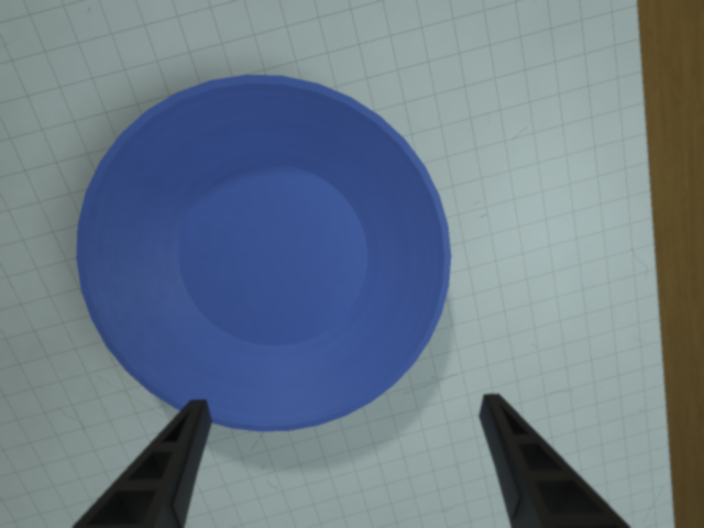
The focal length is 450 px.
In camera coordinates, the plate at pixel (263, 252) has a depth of 203 millimetres.
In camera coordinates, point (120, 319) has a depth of 189 millimetres.
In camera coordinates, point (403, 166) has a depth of 181 millimetres.
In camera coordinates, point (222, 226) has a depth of 198 millimetres.
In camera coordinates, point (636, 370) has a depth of 241 millimetres.
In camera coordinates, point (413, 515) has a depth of 254 millimetres.
